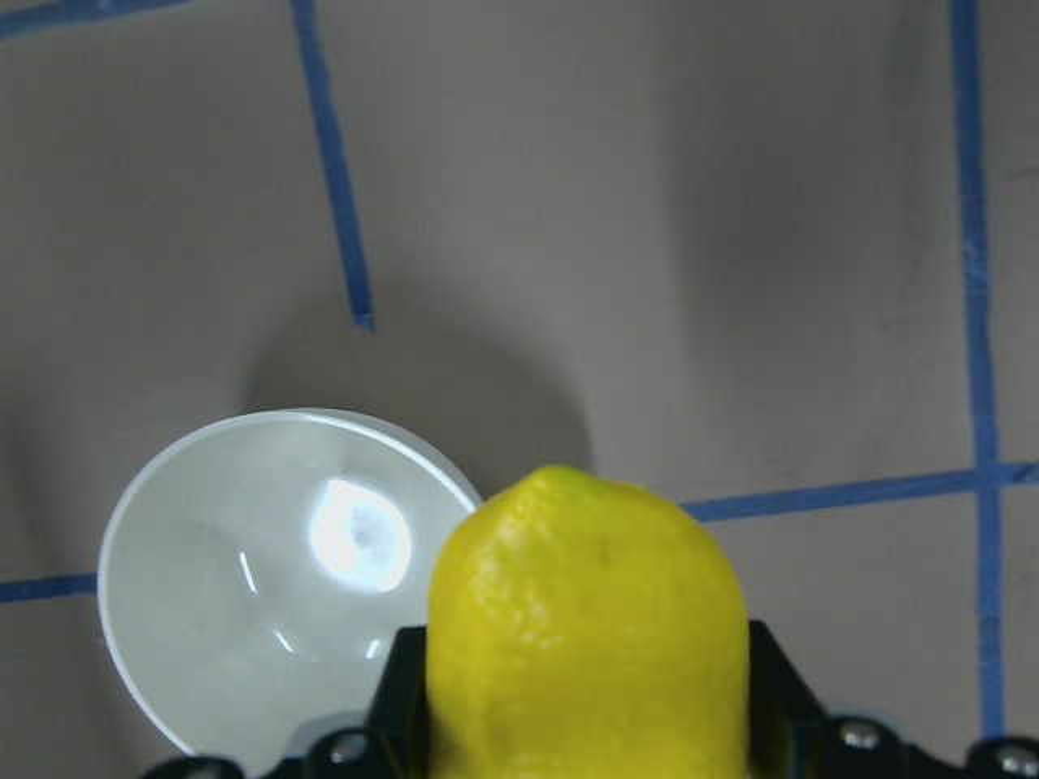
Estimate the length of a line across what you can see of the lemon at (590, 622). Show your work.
True size ≈ 5.6 cm
Edges: (429, 622), (745, 622)
Apparent size = 745 − 429 = 316 px
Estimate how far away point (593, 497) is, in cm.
13.4
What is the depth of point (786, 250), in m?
0.29
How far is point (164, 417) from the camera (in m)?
0.32
